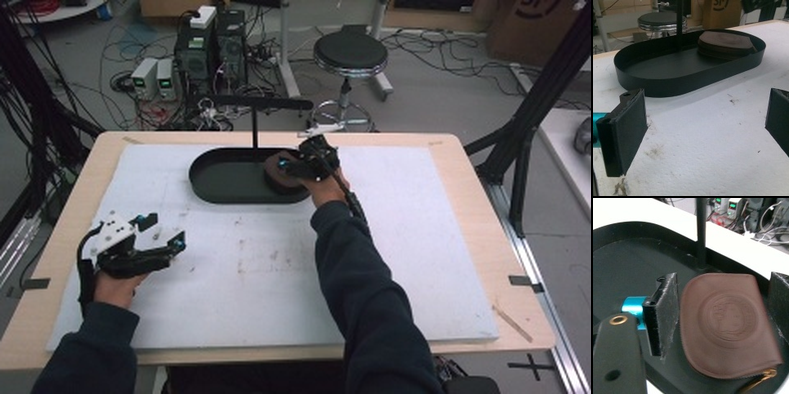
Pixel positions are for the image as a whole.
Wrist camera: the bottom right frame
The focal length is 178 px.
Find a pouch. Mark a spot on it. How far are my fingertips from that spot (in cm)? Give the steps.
Where the fingertips would meet: at (723, 306), depth ~ 11.2 cm
Pouch: at (728, 324), depth ~ 16.2 cm
Forward = object depth - fingertip depth = 16.2 - 11.2 = 5.0 cm
Right of the fingertips ~ 0.9 cm
Down from the fingertips ~ 1.9 cm
Distance = sqrt(forward**2 + right**2 + down**2) = sqrt(5.0**2 + 0.9**2 + 1.9**2) = 5.4 cm
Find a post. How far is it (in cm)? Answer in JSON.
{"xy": [700, 231], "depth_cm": 19.8}
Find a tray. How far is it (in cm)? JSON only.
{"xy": [598, 276], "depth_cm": 23.2}
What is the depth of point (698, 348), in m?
0.148
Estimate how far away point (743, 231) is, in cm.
137.8
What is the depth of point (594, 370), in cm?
4.9
